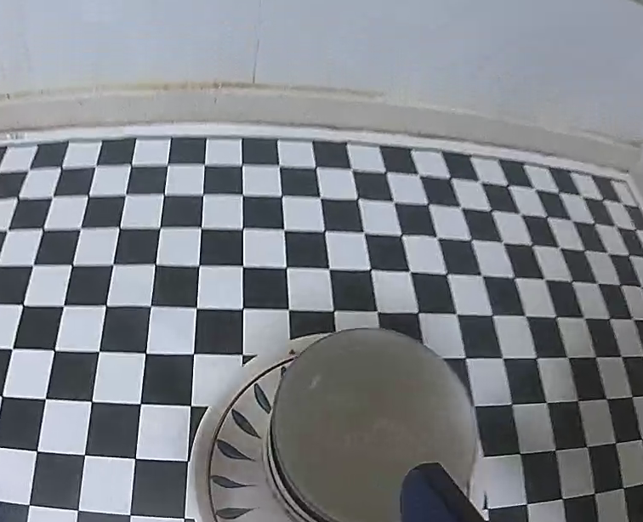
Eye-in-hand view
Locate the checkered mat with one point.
(191, 249)

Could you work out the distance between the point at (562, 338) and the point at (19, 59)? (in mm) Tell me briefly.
Straight line: 640 mm.

